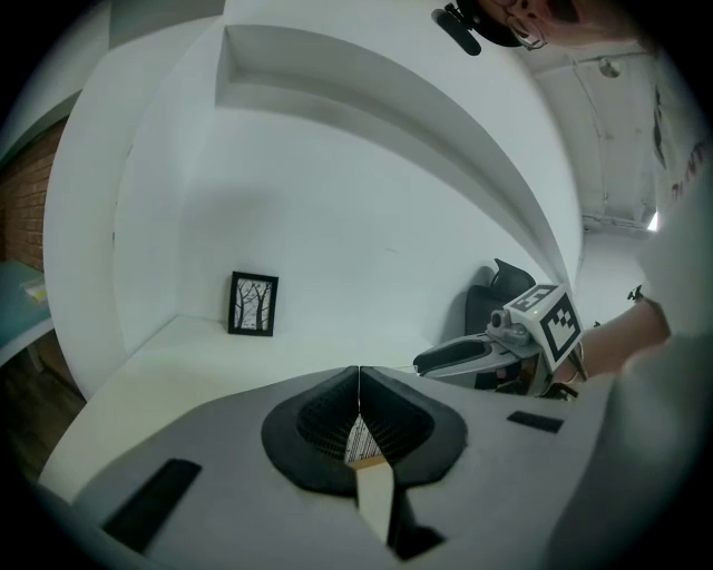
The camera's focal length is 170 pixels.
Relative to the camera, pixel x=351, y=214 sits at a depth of 42.7 cm.
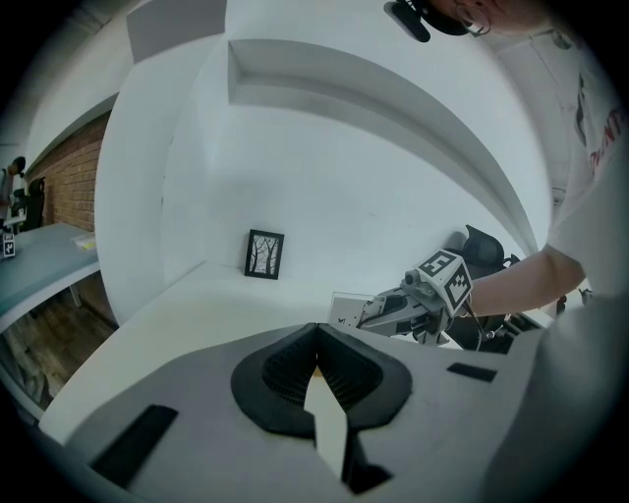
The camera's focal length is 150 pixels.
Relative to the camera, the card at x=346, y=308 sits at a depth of 20.3 cm.
